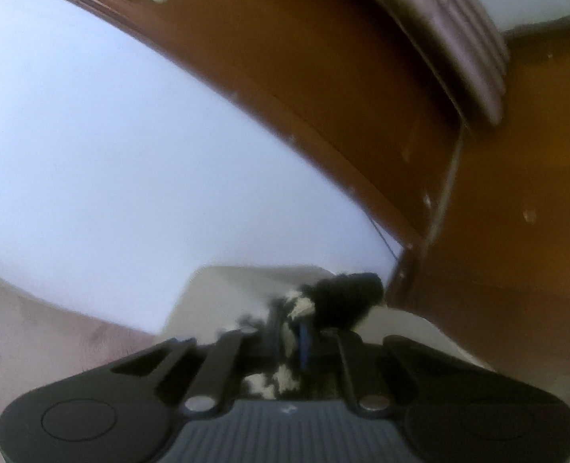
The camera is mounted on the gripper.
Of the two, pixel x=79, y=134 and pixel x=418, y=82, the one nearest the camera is pixel x=79, y=134.
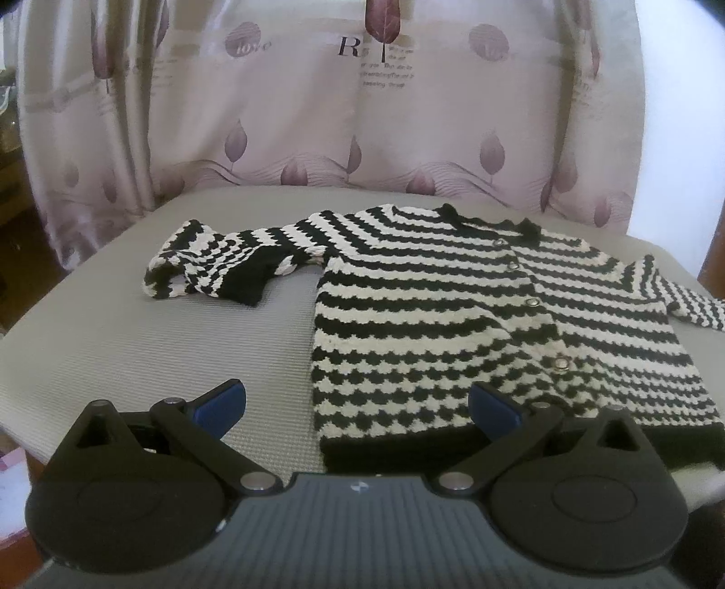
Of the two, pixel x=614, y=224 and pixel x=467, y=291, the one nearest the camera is pixel x=467, y=291.
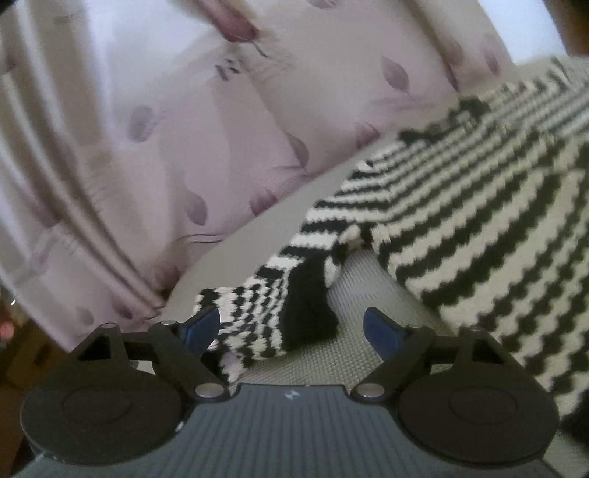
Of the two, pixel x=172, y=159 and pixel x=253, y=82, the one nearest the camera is pixel x=253, y=82.
